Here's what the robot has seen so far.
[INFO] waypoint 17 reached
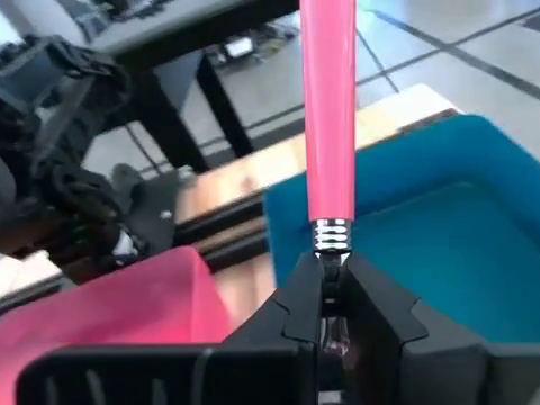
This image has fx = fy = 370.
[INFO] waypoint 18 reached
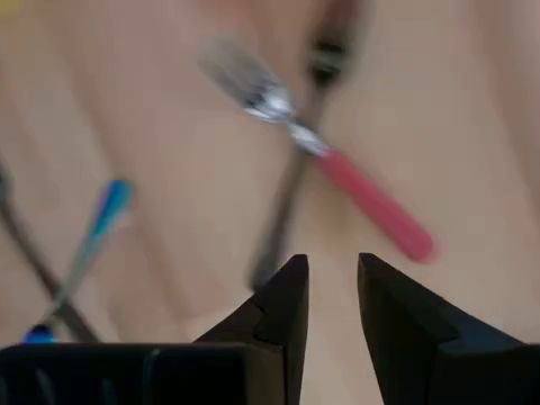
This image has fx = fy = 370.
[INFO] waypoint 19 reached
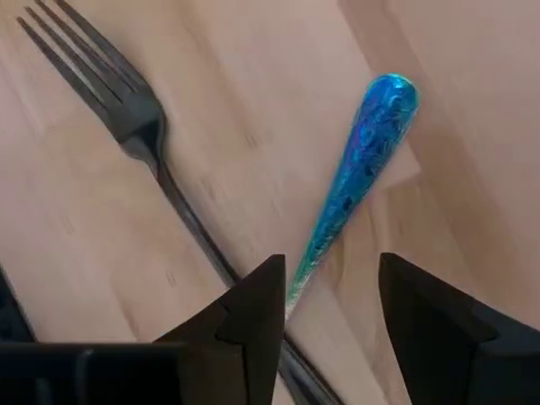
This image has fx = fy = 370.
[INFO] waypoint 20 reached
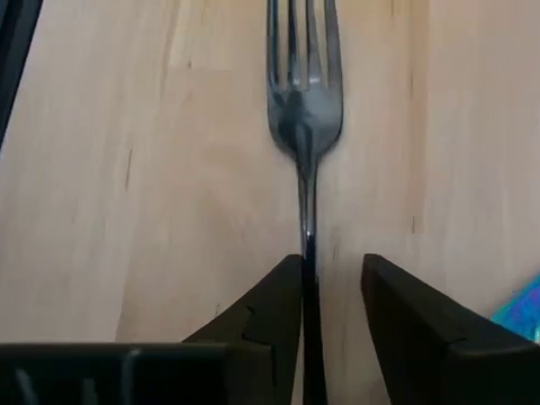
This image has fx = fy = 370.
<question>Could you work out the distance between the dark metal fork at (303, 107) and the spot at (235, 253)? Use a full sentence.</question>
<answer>The Euclidean distance from the dark metal fork at (303, 107) to the spot at (235, 253) measures 0.045 meters.</answer>
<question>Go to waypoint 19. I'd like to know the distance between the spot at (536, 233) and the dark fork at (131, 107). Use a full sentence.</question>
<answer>The spot at (536, 233) and the dark fork at (131, 107) are 0.146 meters apart.</answer>
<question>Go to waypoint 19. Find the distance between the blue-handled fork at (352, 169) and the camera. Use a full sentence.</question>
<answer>In camera coordinates, the blue-handled fork at (352, 169) has a depth of 0.117 meters.</answer>
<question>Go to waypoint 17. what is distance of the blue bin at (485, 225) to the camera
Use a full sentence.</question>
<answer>The depth at the blue bin at (485, 225) is 0.266 meters.</answer>
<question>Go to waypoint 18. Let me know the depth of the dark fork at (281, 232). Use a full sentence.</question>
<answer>The dark fork at (281, 232) appears at a camera distance of 0.241 meters.</answer>
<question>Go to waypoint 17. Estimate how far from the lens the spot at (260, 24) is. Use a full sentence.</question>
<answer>The spot at (260, 24) lies at roughly 0.626 meters from the camera.</answer>
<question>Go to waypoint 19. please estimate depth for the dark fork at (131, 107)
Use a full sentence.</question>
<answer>Relative to the camera, the dark fork at (131, 107) sits at a depth of 0.144 meters.</answer>
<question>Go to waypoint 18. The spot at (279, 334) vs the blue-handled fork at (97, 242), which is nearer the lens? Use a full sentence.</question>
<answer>Comparing how far the spot at (279, 334) and the blue-handled fork at (97, 242) are from the camera, the nearer is the spot at (279, 334).</answer>
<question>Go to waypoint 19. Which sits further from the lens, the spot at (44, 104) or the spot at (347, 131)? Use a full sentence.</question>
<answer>Between the spot at (347, 131) and the spot at (44, 104), the one lying at greater depth is the spot at (44, 104).</answer>
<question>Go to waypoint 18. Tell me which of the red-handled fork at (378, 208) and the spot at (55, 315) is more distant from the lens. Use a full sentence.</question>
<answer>When the red-handled fork at (378, 208) and the spot at (55, 315) are compared by camera distance, the farther is the spot at (55, 315).</answer>
